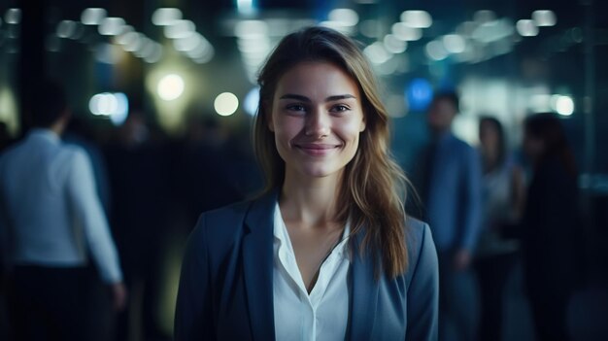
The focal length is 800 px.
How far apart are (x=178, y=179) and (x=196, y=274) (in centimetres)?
517

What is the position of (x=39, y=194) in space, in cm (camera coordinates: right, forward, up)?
(-148, 450, -14)

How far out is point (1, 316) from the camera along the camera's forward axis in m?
8.32

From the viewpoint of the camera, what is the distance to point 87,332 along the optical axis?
4.71 metres

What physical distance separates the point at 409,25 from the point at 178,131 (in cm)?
881

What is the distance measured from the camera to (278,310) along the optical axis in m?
2.26

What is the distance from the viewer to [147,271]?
706 cm

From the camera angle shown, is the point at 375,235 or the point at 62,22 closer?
the point at 375,235

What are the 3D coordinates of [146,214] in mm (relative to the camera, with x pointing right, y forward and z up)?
(-1335, 6797, -370)

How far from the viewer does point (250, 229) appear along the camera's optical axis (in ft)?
7.67

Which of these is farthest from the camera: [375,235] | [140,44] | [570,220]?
[140,44]

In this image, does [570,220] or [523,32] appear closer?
[570,220]

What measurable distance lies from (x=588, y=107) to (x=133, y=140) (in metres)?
4.39

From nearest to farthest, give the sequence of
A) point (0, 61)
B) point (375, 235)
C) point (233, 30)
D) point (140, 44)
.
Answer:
point (375, 235)
point (0, 61)
point (140, 44)
point (233, 30)

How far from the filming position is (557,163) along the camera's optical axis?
5902mm

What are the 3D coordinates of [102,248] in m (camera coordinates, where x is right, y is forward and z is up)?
(-1.17, 4.67, -0.45)

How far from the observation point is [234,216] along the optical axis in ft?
7.79

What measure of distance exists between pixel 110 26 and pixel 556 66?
6.65 metres

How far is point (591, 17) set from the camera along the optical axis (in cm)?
790

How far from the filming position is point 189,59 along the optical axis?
72.2 ft

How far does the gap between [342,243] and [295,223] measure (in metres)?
0.17

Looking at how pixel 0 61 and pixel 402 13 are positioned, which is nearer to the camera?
pixel 0 61

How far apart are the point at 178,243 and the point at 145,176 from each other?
3.67 m
